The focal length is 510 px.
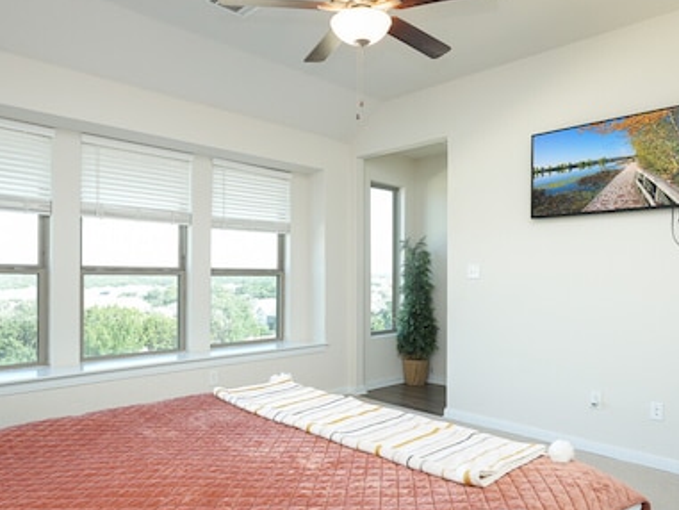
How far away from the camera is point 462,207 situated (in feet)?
13.9

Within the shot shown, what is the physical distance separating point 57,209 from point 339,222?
2401mm

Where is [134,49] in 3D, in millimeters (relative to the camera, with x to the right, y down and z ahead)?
(-1336, -1351, 3593)

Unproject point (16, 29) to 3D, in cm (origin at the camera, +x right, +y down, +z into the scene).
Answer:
(-185, -130, 322)

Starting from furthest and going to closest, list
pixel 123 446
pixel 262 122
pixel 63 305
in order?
1. pixel 262 122
2. pixel 63 305
3. pixel 123 446

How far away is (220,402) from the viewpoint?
2465 millimetres

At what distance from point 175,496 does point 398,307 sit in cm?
455

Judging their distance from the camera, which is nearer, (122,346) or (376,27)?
(376,27)

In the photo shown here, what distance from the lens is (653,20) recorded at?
3.18 metres

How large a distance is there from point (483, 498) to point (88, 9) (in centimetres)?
343

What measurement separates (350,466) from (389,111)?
3.83m

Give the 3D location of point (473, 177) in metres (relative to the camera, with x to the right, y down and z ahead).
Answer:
(1.12, -0.63, 4.17)

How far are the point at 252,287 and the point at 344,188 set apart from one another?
53.5 inches

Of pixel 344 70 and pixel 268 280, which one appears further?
pixel 268 280

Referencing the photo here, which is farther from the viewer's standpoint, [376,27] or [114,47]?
[114,47]

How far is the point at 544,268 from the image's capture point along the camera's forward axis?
3.68 m

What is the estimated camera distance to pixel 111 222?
4098mm

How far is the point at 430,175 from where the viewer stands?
5.89 m

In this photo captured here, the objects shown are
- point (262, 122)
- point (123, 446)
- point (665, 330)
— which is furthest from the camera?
point (262, 122)

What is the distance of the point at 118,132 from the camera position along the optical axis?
3.90 m

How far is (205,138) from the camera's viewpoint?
424cm

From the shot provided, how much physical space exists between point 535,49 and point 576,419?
269 cm

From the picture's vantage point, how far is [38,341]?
12.3 feet
